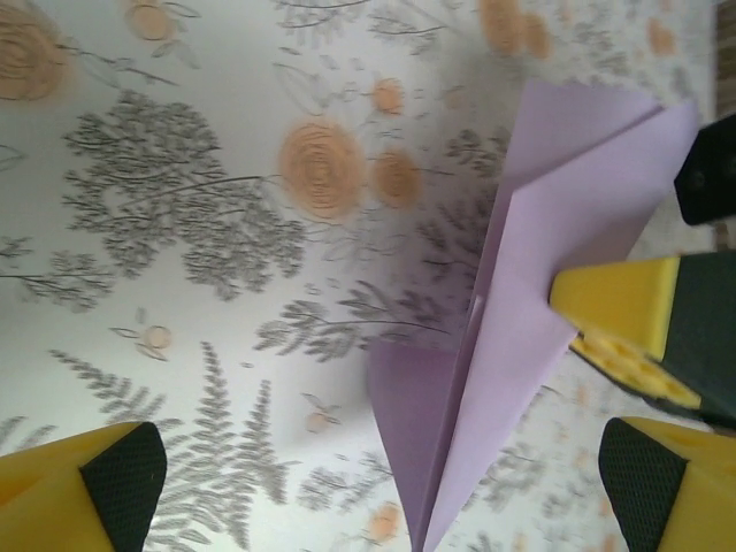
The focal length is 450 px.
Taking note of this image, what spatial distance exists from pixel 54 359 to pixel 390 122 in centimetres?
16.3

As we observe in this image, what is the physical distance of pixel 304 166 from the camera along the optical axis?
0.182 meters

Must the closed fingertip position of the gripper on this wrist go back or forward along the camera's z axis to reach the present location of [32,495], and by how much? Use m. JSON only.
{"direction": "back", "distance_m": 0.029}

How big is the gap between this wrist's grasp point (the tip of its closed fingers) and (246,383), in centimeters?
8.6

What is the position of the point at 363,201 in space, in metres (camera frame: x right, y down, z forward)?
(-0.004, -0.034, 0.202)

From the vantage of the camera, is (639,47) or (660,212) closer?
(639,47)

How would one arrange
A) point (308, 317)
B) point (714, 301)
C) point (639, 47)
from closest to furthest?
point (714, 301)
point (308, 317)
point (639, 47)

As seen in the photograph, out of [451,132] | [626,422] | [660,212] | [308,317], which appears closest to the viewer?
[626,422]

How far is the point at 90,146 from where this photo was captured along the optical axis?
0.438ft

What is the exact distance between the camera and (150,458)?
0.297 ft

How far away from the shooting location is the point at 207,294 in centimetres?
15.6

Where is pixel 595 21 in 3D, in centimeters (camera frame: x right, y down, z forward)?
(18.1, -20.7, 35.9)

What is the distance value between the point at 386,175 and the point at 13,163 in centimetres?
13.9

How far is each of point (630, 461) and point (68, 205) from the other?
0.511 ft

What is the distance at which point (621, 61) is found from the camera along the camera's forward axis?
393mm

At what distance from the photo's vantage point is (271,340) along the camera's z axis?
17.2 cm

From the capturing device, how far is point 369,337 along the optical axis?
20.3cm

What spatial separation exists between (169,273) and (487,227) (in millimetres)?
177

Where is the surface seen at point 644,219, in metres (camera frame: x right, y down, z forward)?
(0.110, -0.023, 0.180)

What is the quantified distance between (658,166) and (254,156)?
16.2 centimetres

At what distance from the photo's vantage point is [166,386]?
14.7 cm

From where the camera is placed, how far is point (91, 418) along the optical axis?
5.24 inches

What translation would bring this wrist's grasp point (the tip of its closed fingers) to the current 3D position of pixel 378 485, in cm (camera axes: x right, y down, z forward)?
(0.1, 6.2, 11.2)

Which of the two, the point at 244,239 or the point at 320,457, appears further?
the point at 320,457

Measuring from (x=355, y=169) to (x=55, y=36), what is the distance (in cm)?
11.2

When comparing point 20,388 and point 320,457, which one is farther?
point 320,457

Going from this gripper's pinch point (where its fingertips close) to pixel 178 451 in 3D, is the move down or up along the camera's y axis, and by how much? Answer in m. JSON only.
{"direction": "down", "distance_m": 0.024}
